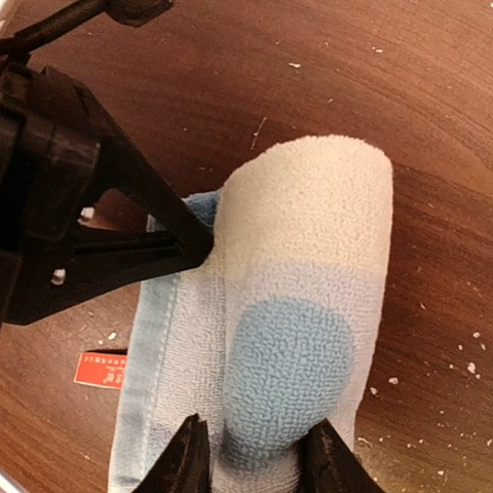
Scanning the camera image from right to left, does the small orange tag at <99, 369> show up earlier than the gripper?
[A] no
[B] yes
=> A
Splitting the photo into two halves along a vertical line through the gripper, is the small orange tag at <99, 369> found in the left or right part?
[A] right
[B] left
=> B
